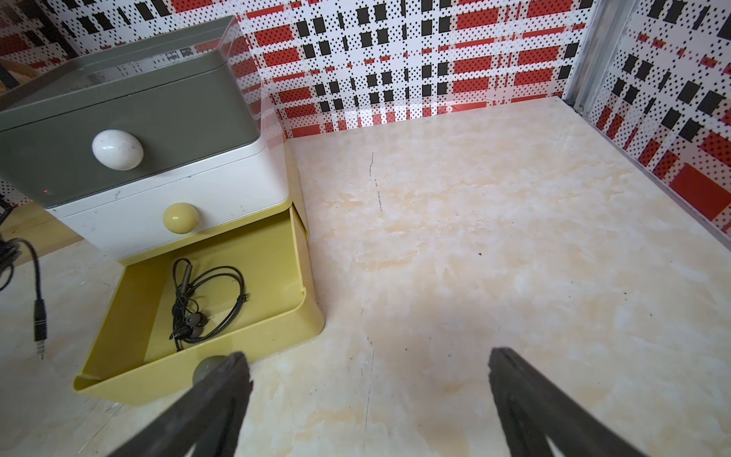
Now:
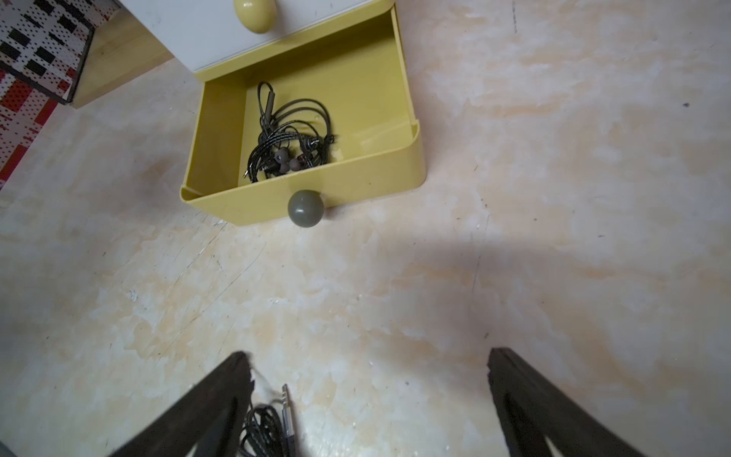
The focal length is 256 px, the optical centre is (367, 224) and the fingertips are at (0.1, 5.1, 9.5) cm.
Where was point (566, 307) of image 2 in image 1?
[436, 426]
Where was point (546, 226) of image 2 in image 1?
[414, 353]
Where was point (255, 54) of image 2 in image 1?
[176, 243]
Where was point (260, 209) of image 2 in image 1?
[165, 382]
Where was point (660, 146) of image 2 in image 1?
[472, 282]
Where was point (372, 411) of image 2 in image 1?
out of view
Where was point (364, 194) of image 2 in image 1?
[272, 349]
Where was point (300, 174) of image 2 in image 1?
[207, 343]
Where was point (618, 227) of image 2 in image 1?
[460, 346]
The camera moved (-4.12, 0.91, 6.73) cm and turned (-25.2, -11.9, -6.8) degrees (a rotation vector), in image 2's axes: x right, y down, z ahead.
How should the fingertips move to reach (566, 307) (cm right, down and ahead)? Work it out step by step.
Match in image 1: (436, 426)
Lens distortion: small
Corrected for the turn = (436, 426) rotated by (25.2, 11.9, 6.8) degrees = (461, 298)
Parallax in x = 461 - 566 = -105 px
Pixels from centre = 461 - 367 = 94 px
Depth = (focal length * move right - pixels from centre * move ahead) / parallax = (256 * (-4.12) - 94 * 6.73) / (-105) = (-1054.72 - 632.62) / (-105) = -1687.34 / (-105) = 16.1 cm
Right of the camera ≈ 12.5 cm
Down from the camera ≈ 4.8 cm
From the fingertips = (right, down, depth) - fingertips = (12.5, 4.8, 16.1) - (0.1, 5.1, 9.5) = (12.4, -0.3, 6.6) cm
Between the fingers? no
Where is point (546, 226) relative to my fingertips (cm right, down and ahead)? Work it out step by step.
Match in image 1: (414, 353)
Lens distortion: small
Corrected for the turn = (414, 353) rotated by (25.2, 11.9, 6.8) degrees = (455, 241)
Parallax in x = 455 - 546 = -91 px
Pixels from centre = 455 - 367 = 88 px
Depth = (focal length * move right - pixels from centre * move ahead) / parallax = (256 * (-4.12) - 88 * 6.73) / (-91) = (-1054.72 - 592.24) / (-91) = -1646.96 / (-91) = 18.1 cm
Right of the camera = (x - centre x) * depth / focal length = (546 - 367) * 18.1 / 256 = 12.7 cm
Down from the camera = (y - centre y) * depth / focal length = (226 - 224) * 18.1 / 256 = 0.1 cm
From the fingertips = (right, down, depth) - fingertips = (12.7, 0.1, 18.1) - (0.1, 5.1, 9.5) = (12.6, -5.0, 8.6) cm
Between the fingers? no
